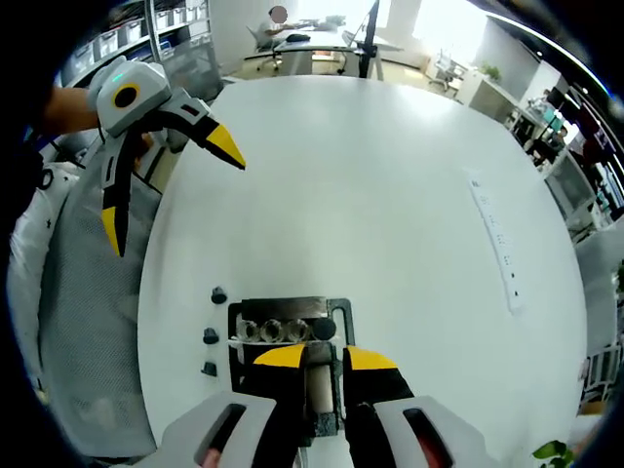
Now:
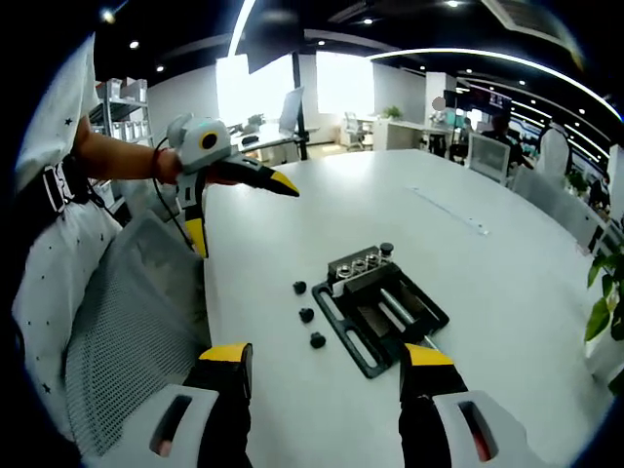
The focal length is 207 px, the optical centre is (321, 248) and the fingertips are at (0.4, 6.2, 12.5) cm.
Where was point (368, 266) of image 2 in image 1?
[284, 337]
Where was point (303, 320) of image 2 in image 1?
[205, 341]
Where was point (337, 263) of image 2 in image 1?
[248, 312]
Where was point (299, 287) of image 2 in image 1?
[217, 298]
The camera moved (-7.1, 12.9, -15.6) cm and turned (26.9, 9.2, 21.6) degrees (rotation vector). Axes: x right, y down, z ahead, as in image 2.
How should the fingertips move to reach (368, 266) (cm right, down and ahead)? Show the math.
Match in image 1: (284, 337)
Lens distortion: small
With the camera's turn undone = (284, 337) rotated by (-26.9, -9.2, -21.6) degrees = (302, 523)
Disparity in y = 523 − 266 = 257 px
Pixels from centre = 523 − 248 = 275 px
Depth = (focal length × move down − pixels from centre × move ahead) / disparity = (207 × 12.9 − 275 × (-15.6)) / 257 = (2670.3 − (-4290)) / 257 = 6960.3 / 257 = 27.1 cm
Right of the camera = (x − centre x) × depth / focal length = (368 − 321) × 27.1 / 207 = 6.2 cm
Down from the camera = (y − centre y) × depth / focal length = (266 − 248) × 27.1 / 207 = 2.4 cm
From the fingertips = (right, down, depth) − fingertips = (6.2, 2.4, 27.1) − (0.4, 6.2, 12.5) = (5.8, -3.8, 14.6) cm
If I closed now, would that point be between the fingertips? no
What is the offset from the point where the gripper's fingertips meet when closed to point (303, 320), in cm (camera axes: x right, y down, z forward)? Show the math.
Match in image 1: (205, 341)
Lens distortion: too large to triangulate
Depth ≈ 25.2 cm
Right of the camera ≈ -2.3 cm
Down from the camera ≈ 9.1 cm
From the fingertips = (right, down, depth) − fingertips = (-2.3, 9.1, 25.2) − (0.4, 6.2, 12.5) = (-2.7, 2.9, 12.7) cm
If I closed now, would that point be between the fingertips? no
